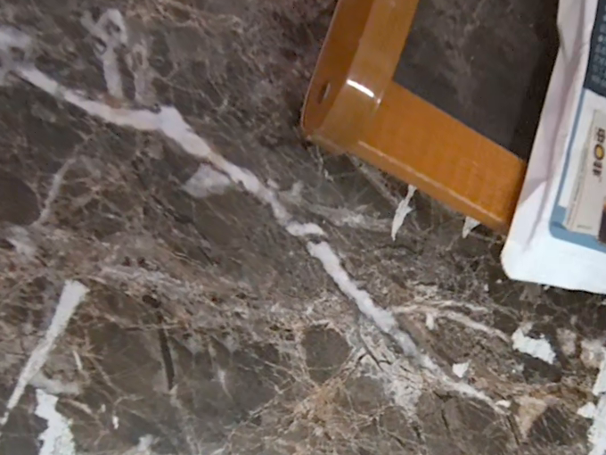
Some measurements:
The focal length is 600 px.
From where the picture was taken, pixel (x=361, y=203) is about 19.2 centimetres away.
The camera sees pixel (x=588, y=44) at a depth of 17.5 centimetres.
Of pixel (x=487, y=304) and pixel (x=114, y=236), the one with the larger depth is pixel (x=487, y=304).
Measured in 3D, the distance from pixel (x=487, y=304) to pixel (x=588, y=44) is 8.0 centimetres.
